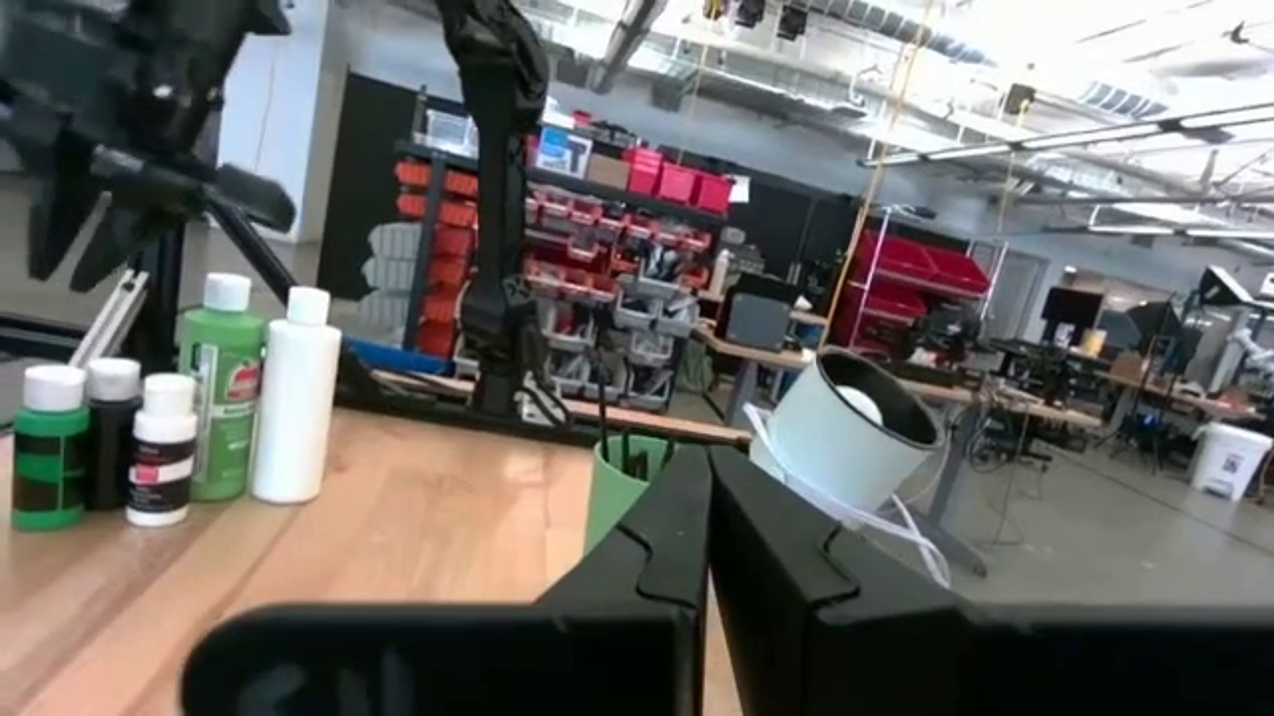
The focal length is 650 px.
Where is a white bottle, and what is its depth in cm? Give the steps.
Location: (303, 341)
Endpoints: (283, 502), (310, 289)
Size in the image = √((310 − 283)² + (502 − 289)²) = 215 px
Actual size ≈ 16.3 cm
Depth = focal length × actual size / size in the image = 650 × 16.3 / 215 = 49.3 cm
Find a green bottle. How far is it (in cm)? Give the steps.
Location: (223, 331)
Endpoints: (211, 499), (227, 275)
Size in the image = √((227 − 211)² + (499 − 275)²) = 225 px
Actual size ≈ 16.3 cm
Depth = focal length × actual size / size in the image = 650 × 16.3 / 225 = 47.1 cm
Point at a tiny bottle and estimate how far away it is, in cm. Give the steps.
Location: (50, 426)
Endpoints: (47, 529), (54, 366)
Size in the image = √((54 − 47)² + (529 − 366)²) = 163 px
Actual size ≈ 10.2 cm
Depth = focal length × actual size / size in the image = 650 × 10.2 / 163 = 40.7 cm
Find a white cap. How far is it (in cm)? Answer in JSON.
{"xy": [50, 380], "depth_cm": 38.3}
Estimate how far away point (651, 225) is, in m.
2.291
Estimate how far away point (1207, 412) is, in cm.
490.6
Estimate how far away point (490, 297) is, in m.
0.694
